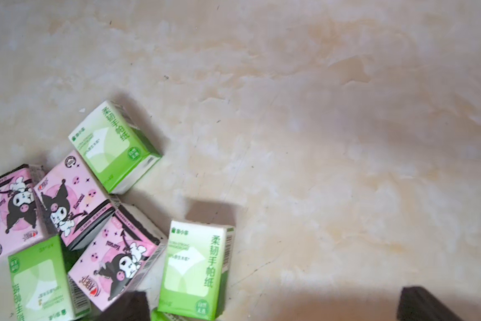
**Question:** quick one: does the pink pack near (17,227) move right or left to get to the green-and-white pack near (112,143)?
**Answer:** right

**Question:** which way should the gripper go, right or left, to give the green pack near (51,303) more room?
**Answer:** right

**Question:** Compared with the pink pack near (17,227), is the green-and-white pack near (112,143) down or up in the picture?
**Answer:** up

